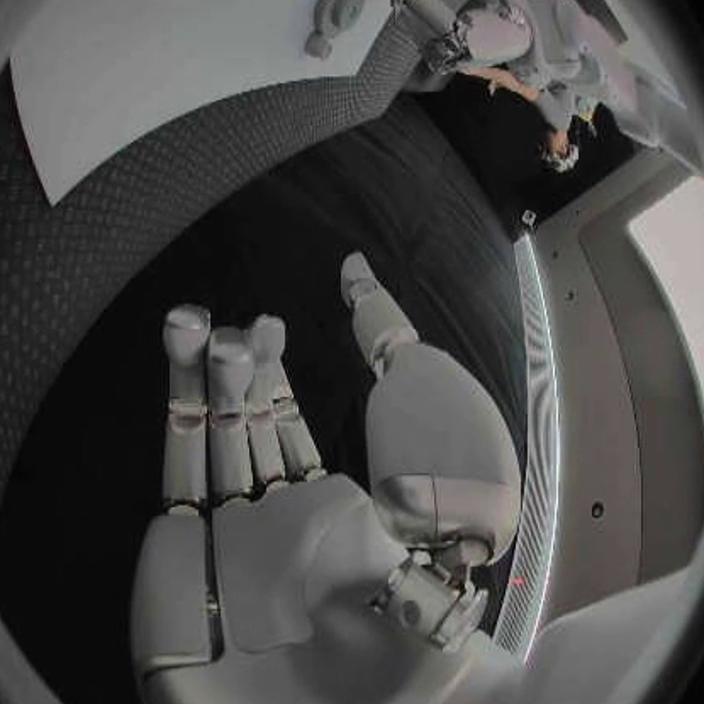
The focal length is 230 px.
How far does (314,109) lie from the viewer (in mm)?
242

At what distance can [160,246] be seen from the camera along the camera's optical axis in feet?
0.530

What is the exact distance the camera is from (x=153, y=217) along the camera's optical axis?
0.131m

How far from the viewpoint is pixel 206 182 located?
16.8 centimetres

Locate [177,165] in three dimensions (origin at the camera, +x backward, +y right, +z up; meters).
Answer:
(-0.120, -0.133, 0.117)

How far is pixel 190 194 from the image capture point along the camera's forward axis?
0.158 meters

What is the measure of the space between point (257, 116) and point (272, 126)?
0.039 meters

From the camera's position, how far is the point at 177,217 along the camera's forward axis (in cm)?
16.1

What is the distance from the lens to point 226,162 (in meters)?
0.174

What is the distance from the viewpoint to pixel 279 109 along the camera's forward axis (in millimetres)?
182

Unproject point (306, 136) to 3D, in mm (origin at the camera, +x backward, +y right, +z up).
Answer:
(-284, -64, 266)

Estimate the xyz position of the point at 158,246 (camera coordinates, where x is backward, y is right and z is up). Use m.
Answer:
(-0.159, -0.184, 0.081)

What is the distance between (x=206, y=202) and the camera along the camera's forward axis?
190mm
